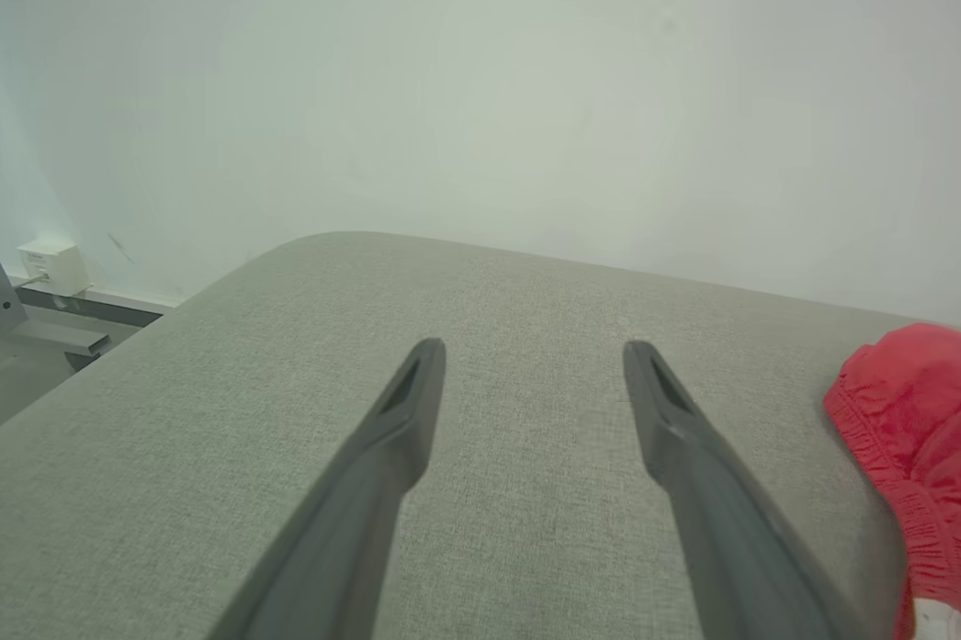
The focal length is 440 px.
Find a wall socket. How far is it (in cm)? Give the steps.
Position in the image: (53, 263)
Edges: (45, 240), (64, 296)
Size in pixels = sqrt((64 - 45)^2 + (296 - 240)^2) = 59 px
Actual size: about 11.2 cm
Distance = focal length * actual size / size in pixels = 440 * 11.2 / 59 = 83.5 cm
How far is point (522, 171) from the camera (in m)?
0.621
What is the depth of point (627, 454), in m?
0.249
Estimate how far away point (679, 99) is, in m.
0.552
